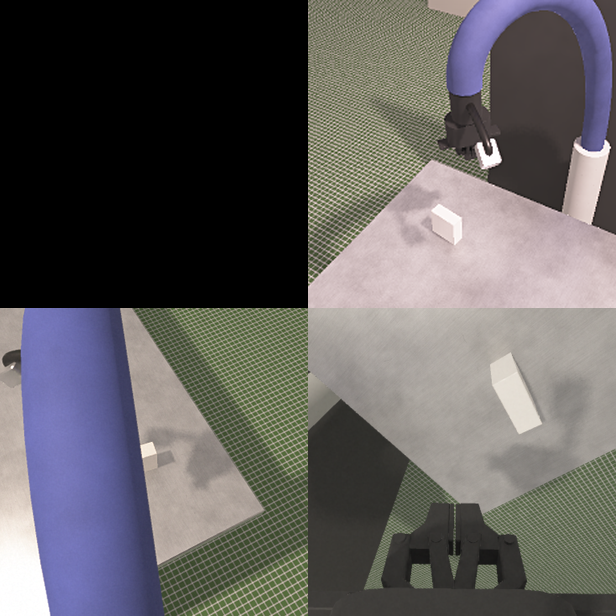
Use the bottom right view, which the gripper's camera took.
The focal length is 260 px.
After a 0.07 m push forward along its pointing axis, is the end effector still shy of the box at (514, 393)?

yes

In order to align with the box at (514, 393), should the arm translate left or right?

right

